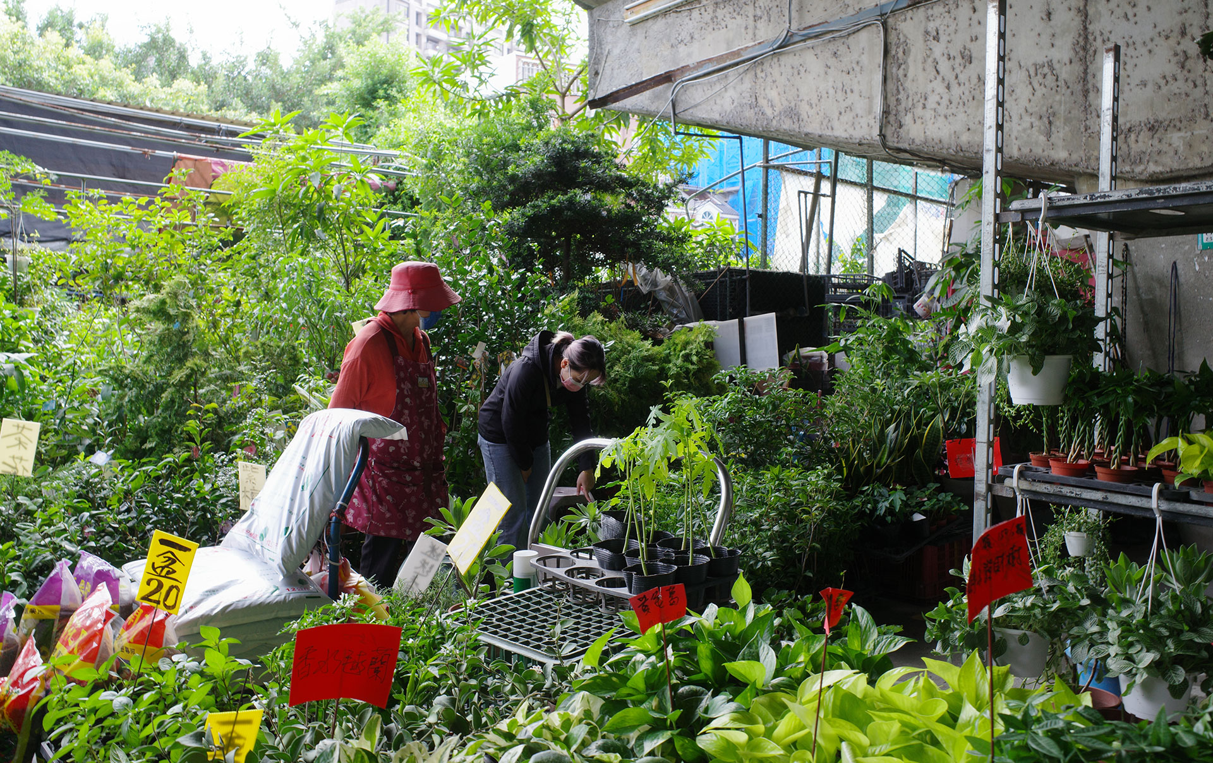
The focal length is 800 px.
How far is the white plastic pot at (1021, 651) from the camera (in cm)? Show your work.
Endpoints: (995, 659), (1046, 659)
Real span ≈ 13.0 cm
Apparent span = 1046 - 995 = 51 px
Depth = focal length × real span / apparent span = 800 × 13.0 / 51 = 203.9 cm
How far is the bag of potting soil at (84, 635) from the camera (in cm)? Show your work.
Endpoints: (110, 597), (54, 663)
Real span ≈ 19.5 cm
Apparent span = √((110 - 54)² + (663 - 597)²) = 87 px
Depth = focal length × real span / apparent span = 800 × 19.5 / 87 = 179.3 cm
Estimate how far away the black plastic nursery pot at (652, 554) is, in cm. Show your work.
Endpoints: (624, 557), (674, 553)
Real span ≈ 11.5 cm
Apparent span = √((674 - 624)² + (557 - 553)²) = 50 px
Depth = focal length × real span / apparent span = 800 × 11.5 / 50 = 184.0 cm
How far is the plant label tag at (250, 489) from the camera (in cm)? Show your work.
Endpoints: (245, 461), (247, 509)
Real span ≈ 15.9 cm
Apparent span = √((247 - 245)² + (509 - 461)²) = 48 px
Depth = focal length × real span / apparent span = 800 × 15.9 / 48 = 265.0 cm
